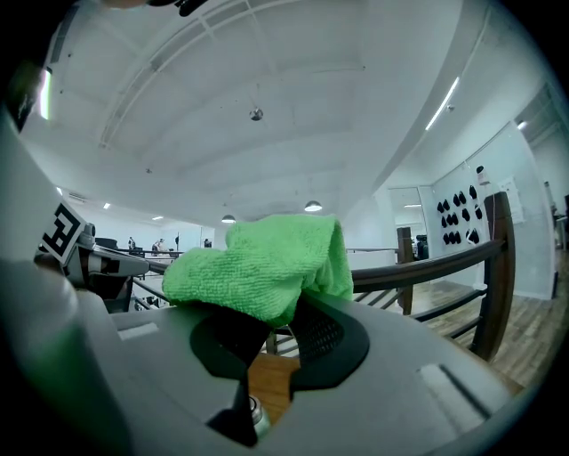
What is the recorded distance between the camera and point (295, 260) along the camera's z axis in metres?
0.075

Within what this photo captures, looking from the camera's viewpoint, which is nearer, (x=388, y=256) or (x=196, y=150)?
(x=388, y=256)

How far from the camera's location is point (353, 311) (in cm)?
6.0

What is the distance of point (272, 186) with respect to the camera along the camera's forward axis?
14.622ft

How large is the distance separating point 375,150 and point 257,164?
2851 millimetres

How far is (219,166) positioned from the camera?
3411 mm

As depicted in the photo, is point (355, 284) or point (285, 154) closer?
point (355, 284)

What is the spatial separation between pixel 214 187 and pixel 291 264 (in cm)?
501.5

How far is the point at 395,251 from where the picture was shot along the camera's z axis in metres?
1.618

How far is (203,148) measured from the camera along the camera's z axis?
8.925 ft

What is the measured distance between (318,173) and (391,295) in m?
3.513

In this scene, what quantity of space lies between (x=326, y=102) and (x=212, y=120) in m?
2.238

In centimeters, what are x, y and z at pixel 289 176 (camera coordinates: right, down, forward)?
(11.2, -144.3, 402.0)

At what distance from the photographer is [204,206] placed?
4882 millimetres

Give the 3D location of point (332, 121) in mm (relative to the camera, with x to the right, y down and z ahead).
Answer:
(959, -2111, 2314)

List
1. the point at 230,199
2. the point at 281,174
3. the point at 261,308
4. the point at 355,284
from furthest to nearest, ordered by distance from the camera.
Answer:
the point at 230,199, the point at 281,174, the point at 355,284, the point at 261,308

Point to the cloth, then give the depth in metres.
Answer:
[262, 263], 0.068 metres

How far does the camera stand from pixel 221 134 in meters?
2.443
